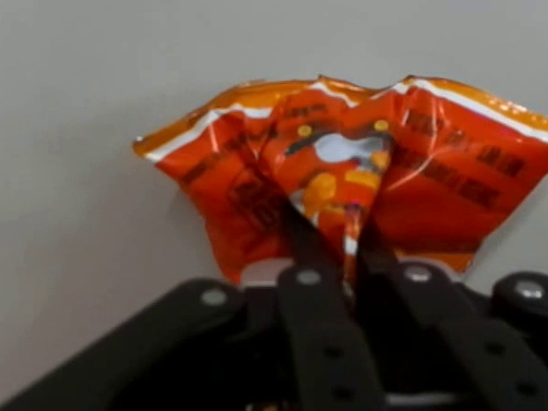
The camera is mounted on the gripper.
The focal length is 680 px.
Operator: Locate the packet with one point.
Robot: column 465, row 173
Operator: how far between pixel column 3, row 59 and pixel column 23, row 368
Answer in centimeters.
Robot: A straight line from pixel column 3, row 59 to pixel column 23, row 368 would be 9.9cm long.
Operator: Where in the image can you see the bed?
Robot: I can't see the bed here.
